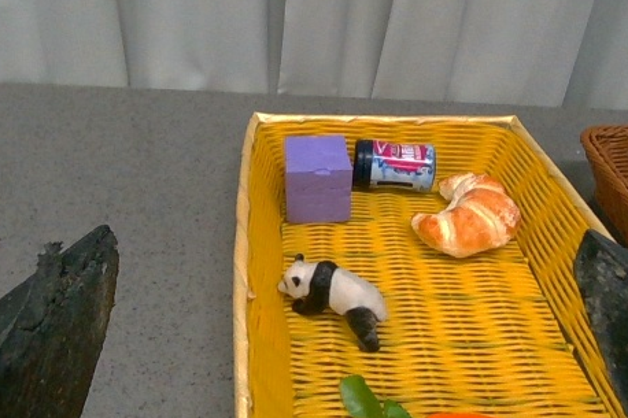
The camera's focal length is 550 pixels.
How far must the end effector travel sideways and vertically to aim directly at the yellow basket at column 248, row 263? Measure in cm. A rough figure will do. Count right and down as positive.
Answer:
-4, 20
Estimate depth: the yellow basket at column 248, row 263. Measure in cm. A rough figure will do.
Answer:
38
